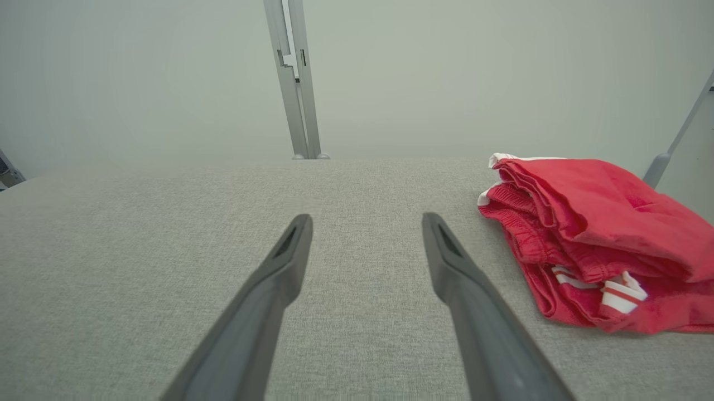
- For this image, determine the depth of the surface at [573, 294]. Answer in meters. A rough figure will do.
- 0.20 meters.
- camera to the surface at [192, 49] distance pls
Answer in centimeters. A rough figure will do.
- 65 centimeters.
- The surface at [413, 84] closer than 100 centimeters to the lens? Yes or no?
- Yes.
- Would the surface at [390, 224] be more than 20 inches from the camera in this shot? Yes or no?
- No.
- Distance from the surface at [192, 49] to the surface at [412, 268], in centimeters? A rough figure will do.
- 73 centimeters.
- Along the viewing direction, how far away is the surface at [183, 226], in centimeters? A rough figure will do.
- 31 centimeters.
